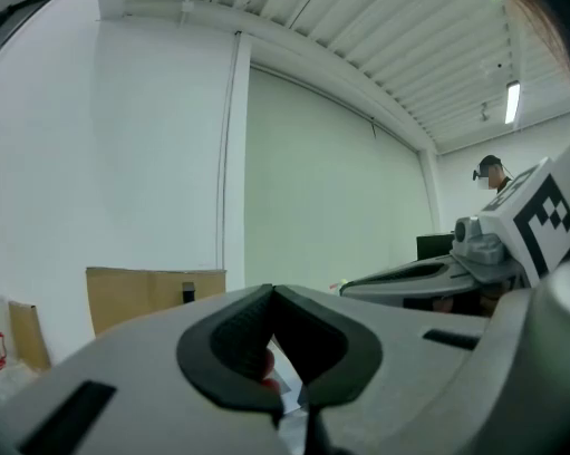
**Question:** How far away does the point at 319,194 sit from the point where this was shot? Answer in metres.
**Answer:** It's about 1.334 m away.

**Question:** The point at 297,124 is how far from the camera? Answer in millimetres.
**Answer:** 1274 mm.

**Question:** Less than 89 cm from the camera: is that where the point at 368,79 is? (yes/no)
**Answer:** no

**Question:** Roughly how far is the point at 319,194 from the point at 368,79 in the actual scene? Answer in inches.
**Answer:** approx 72.0 in

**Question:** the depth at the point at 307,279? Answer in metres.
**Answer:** I'd estimate 1.226 m.

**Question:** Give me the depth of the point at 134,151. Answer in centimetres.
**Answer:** Looks like 55.5 cm.

